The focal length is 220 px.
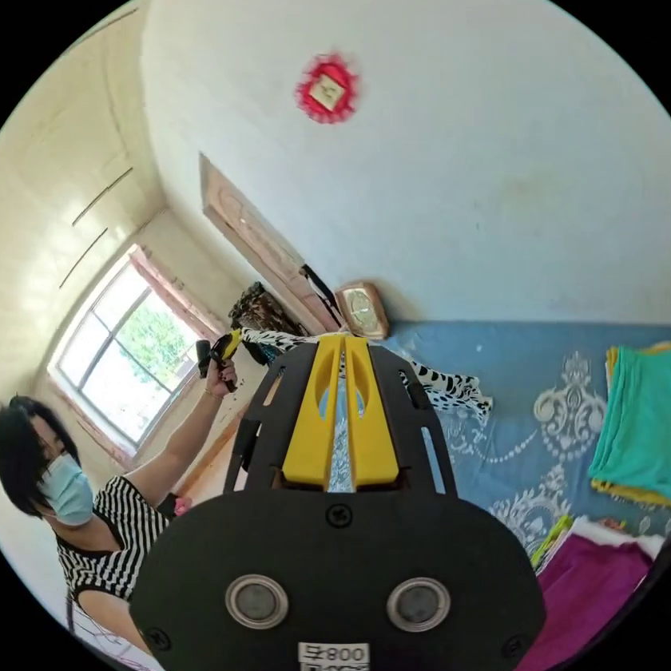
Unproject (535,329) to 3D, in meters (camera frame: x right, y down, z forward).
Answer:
(0.636, -0.024, 0.542)

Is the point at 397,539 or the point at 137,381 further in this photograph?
the point at 137,381

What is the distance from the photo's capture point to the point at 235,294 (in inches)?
109.77

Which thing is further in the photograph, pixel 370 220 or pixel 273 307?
pixel 273 307

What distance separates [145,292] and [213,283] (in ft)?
3.562

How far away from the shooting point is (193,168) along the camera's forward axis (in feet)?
3.813

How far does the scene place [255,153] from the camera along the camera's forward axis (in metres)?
0.786

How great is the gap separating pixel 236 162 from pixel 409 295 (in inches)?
43.83

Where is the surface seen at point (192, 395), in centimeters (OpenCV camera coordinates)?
(-193.3, 79.0, 260.7)

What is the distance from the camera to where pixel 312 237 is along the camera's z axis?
1.092 meters

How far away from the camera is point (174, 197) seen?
1.921 meters

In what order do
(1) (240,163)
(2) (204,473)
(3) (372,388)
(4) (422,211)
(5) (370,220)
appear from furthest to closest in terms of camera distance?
(2) (204,473) → (1) (240,163) → (5) (370,220) → (4) (422,211) → (3) (372,388)

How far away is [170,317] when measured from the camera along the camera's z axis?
259.4 centimetres

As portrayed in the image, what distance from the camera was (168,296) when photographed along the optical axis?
7.741 ft

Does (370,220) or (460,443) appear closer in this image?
(460,443)

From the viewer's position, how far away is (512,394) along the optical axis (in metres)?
0.488

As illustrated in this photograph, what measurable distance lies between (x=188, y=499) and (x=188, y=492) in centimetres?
39.2

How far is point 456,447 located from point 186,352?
3.244 metres

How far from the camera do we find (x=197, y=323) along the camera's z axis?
2523 mm

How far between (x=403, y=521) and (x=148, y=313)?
11.801 feet

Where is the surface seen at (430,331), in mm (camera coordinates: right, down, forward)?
(411, -21, 911)

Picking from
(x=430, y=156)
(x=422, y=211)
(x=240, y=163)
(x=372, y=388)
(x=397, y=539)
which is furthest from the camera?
(x=240, y=163)

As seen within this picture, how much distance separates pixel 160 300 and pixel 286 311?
1.942m
